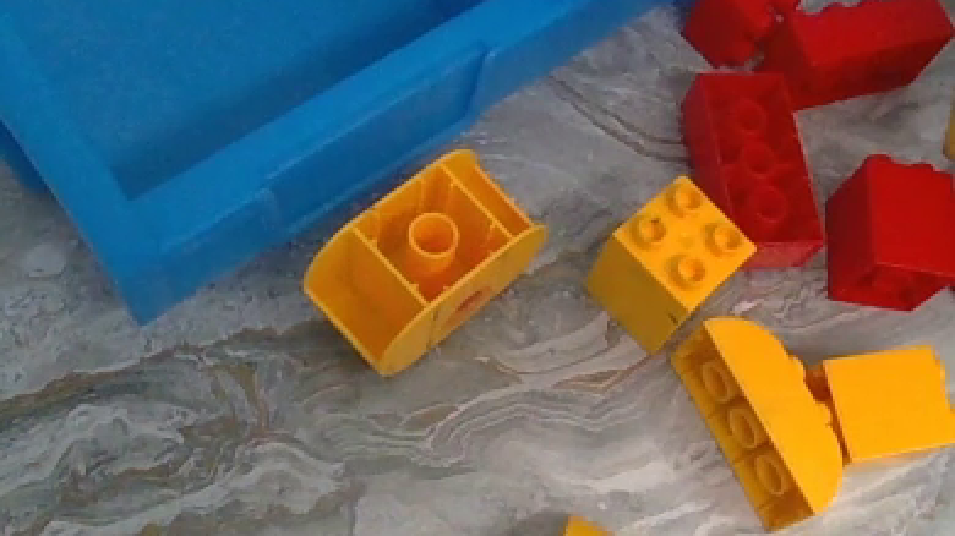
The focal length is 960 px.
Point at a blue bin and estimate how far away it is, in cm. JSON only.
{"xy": [211, 11], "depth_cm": 30.0}
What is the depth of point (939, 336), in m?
0.338
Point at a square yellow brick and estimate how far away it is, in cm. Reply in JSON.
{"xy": [674, 250], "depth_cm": 27.6}
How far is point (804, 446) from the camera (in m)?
0.275
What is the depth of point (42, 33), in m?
0.284
